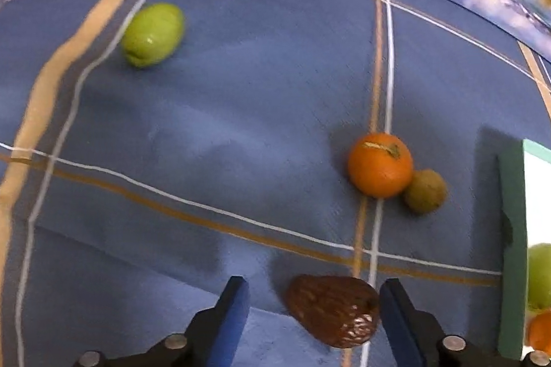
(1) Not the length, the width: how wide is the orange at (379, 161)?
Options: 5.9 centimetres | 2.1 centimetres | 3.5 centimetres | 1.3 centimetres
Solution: 3.5 centimetres
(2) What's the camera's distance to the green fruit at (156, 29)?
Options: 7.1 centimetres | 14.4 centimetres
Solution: 14.4 centimetres
